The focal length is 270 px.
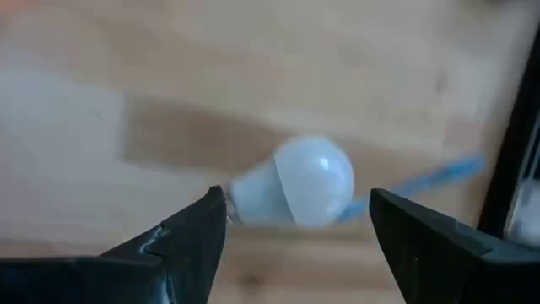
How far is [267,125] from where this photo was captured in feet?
0.652

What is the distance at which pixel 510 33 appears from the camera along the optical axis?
0.796ft

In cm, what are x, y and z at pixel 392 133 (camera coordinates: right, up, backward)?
(9.8, 1.6, -22.7)

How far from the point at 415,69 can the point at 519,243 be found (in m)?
0.193

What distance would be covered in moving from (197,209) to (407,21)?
22.1 cm

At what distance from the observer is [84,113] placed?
6.57 inches

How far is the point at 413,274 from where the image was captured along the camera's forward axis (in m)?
0.078

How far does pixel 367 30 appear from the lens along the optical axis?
20.7cm

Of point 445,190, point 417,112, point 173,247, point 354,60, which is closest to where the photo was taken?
point 173,247

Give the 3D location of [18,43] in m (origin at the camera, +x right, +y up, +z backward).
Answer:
(-0.145, 0.062, -0.153)

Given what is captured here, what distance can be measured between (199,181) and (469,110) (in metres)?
0.241

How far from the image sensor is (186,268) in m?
0.068

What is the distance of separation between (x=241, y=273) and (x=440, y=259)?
173 millimetres

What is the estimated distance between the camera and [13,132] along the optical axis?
0.521 ft

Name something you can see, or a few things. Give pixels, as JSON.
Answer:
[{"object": "lightbulb", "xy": [305, 182]}]

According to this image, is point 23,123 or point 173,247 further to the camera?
point 23,123

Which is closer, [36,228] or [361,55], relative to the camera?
[36,228]

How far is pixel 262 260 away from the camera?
0.704 feet
